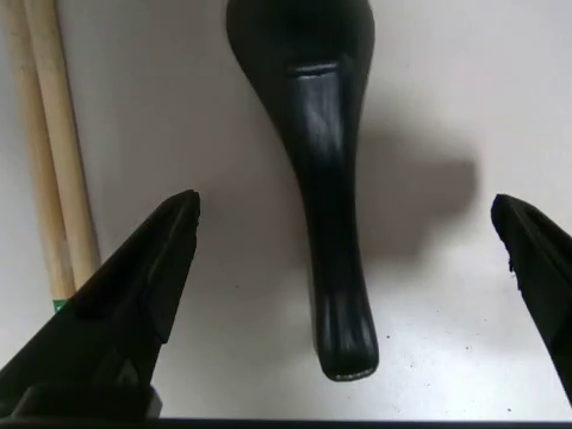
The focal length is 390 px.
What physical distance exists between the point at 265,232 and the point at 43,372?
0.296 ft

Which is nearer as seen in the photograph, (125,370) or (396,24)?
(125,370)

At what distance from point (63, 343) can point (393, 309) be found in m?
0.119

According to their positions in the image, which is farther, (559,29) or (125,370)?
(559,29)

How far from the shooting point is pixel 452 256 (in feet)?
0.497

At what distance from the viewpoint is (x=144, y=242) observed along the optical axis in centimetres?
9.9

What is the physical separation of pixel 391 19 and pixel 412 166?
53 millimetres

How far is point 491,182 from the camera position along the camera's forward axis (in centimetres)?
14.6

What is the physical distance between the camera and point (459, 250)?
15.1 centimetres

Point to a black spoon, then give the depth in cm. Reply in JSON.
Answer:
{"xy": [328, 180], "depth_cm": 12.4}

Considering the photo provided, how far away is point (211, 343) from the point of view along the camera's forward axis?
15.8cm

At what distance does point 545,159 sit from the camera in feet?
0.475

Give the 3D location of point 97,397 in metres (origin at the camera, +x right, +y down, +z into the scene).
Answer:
(-0.029, 0.028, 0.063)

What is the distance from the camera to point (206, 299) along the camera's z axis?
0.508 ft

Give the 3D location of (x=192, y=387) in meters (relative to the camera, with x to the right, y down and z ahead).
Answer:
(-0.037, 0.069, 0.159)

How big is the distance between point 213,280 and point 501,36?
0.140 metres

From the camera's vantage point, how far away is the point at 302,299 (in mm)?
156

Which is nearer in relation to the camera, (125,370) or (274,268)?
(125,370)
